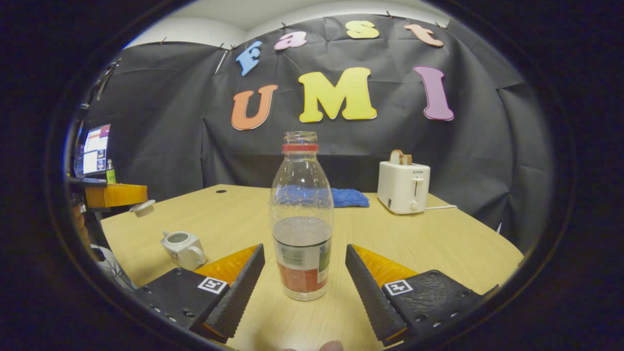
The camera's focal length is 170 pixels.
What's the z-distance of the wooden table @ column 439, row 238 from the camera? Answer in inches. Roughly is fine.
11in.
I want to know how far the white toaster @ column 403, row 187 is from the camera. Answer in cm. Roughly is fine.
43cm.
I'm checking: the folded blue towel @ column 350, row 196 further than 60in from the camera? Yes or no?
No.
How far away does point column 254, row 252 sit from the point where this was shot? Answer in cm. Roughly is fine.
12cm.
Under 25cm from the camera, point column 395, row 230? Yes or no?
No.
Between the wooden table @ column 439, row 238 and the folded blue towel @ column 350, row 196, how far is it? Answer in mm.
380mm.
